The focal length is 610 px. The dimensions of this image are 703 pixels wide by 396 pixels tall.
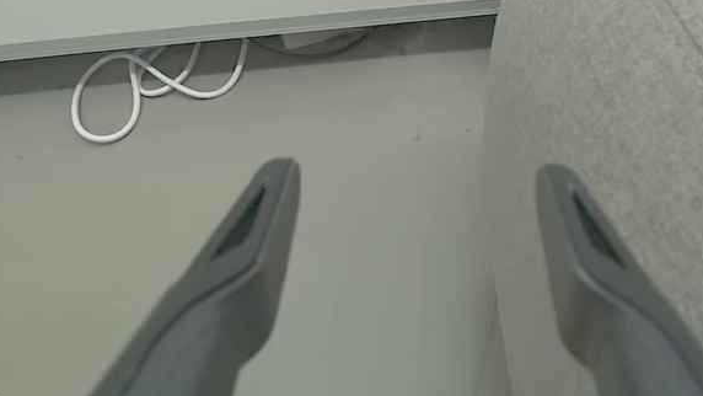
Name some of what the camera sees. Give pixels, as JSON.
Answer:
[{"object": "looped white cable", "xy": [156, 81]}]

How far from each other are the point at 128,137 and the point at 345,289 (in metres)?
0.318

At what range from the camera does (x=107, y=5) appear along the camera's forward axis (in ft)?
2.116

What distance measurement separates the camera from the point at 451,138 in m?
0.616

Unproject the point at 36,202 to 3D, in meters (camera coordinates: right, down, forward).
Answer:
(-0.310, 0.003, 0.630)

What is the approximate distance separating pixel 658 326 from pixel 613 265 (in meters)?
0.012

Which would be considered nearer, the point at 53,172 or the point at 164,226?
the point at 164,226

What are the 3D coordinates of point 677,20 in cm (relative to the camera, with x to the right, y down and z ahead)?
(9.7, -5.3, 16.5)

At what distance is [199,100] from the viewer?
70.4cm

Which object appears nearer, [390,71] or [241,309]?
[241,309]

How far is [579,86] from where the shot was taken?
196 millimetres

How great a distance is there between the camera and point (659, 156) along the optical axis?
6.00 inches

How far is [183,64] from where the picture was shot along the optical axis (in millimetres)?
743

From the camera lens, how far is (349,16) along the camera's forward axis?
0.652m

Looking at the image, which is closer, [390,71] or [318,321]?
[318,321]

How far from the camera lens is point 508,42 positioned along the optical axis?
280 millimetres

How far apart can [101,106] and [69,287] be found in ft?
0.810

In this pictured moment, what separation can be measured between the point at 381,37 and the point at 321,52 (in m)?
0.079
